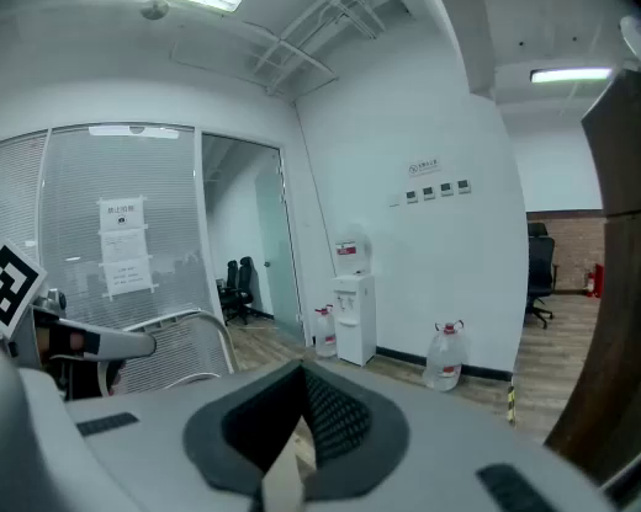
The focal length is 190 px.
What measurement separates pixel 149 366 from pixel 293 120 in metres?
2.824

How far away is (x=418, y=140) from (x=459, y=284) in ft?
3.592

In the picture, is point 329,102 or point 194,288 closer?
point 194,288

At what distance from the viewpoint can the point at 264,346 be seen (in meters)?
1.994

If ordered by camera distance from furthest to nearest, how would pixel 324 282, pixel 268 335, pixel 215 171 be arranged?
pixel 215 171 → pixel 268 335 → pixel 324 282

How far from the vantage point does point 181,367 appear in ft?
3.553

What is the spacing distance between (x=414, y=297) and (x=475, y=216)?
2.432ft

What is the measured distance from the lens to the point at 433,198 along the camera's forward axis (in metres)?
1.222

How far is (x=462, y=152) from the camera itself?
1032 millimetres

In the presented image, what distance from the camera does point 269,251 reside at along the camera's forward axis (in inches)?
91.38

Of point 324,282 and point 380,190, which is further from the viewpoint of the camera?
point 324,282

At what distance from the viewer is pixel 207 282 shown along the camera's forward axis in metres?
1.276

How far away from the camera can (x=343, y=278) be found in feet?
4.972

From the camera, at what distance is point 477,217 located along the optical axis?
1.035m

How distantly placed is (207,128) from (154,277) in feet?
4.242

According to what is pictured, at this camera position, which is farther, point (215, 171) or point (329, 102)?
point (215, 171)

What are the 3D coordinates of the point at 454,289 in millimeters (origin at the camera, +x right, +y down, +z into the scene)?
(964, 228, 1172)

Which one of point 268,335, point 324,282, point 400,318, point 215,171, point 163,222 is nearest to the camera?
point 163,222

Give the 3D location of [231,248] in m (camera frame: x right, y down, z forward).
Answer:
(-1.797, -0.181, 3.533)

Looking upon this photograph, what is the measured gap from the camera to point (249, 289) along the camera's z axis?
3155 mm

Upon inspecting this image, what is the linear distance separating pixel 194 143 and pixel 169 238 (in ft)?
2.640

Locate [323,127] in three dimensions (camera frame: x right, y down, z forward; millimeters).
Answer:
(42, -1353, 1769)

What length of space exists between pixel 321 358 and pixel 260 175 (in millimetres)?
2293
